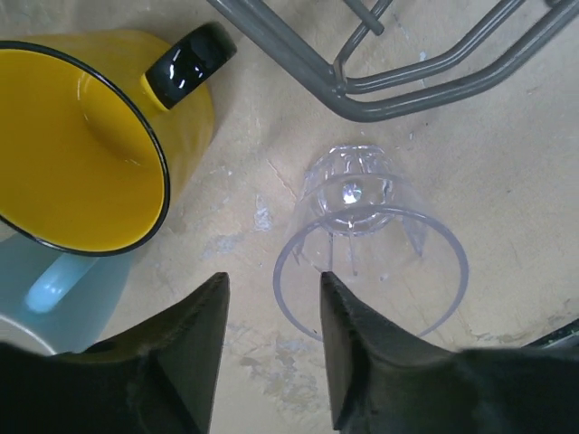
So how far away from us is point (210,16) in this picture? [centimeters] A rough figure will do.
18 centimeters.
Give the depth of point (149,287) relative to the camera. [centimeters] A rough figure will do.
29 centimeters.
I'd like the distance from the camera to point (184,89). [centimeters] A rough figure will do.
13 centimeters.
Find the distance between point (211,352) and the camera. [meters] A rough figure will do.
0.11 meters.
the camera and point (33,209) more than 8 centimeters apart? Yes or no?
Yes.
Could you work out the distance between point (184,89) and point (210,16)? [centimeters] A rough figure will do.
8 centimeters.
